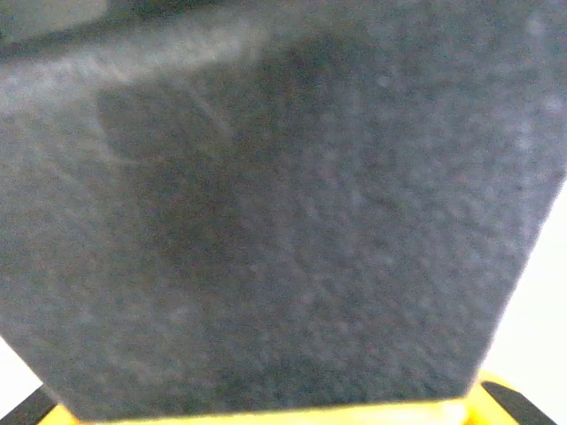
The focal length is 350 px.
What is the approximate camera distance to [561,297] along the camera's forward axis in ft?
0.624

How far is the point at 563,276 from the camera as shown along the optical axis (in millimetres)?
192

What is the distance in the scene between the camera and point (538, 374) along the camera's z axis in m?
0.184

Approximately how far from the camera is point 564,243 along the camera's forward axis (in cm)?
19.7

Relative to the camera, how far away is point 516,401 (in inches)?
2.29

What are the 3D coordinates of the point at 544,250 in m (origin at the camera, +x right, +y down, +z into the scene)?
(0.155, 0.020, 0.201)

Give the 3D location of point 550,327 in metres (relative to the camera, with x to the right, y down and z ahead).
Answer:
(0.149, 0.061, 0.188)

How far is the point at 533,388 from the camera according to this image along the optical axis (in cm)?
18.3

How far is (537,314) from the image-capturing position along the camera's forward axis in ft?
0.631

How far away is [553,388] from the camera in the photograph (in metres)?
0.180

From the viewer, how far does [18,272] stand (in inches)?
1.36

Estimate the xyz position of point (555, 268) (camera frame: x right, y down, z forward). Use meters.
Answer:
(0.158, 0.030, 0.195)
